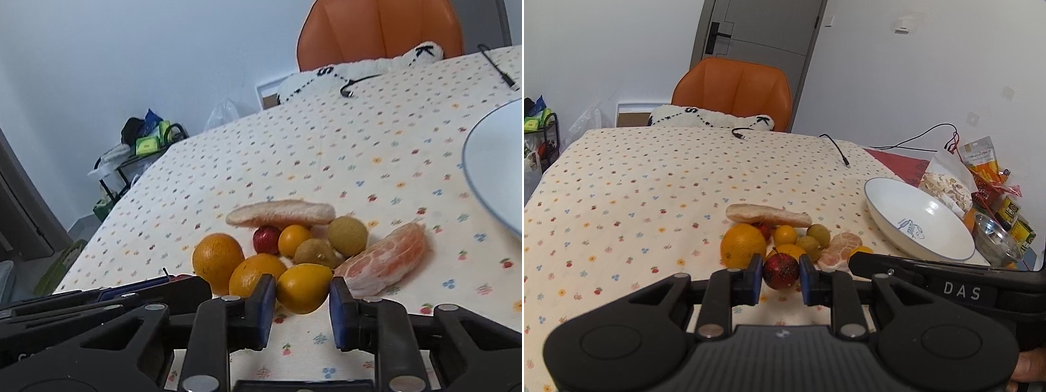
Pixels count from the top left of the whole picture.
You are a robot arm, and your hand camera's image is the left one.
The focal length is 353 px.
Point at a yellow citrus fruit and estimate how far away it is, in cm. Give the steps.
Position in the image: (305, 288)
Endpoints: (304, 264), (304, 314)
Apparent span = 314 − 264 = 50 px
Actual span ≈ 2.0 cm
Distance = focal length × actual span ÷ apparent span = 353 × 2.0 ÷ 50 = 14.1 cm
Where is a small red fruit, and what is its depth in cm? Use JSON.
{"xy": [266, 239], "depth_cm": 25.8}
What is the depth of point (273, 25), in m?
1.62
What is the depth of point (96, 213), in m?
2.10
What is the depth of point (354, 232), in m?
0.23
